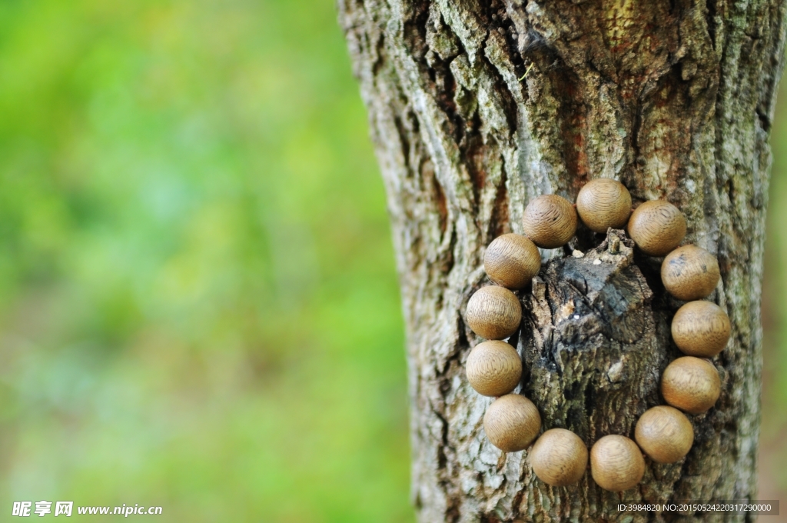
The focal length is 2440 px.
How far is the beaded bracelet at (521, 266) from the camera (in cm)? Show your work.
Endpoints: (605, 177), (607, 491)
Actual span ~ 11.2 cm
Span in the image = sqrt((607 - 605)**2 + (491 - 177)**2) = 314 px
Distance = focal length * actual span / span in the image = 2440 * 11.2 / 314 = 87.0 cm
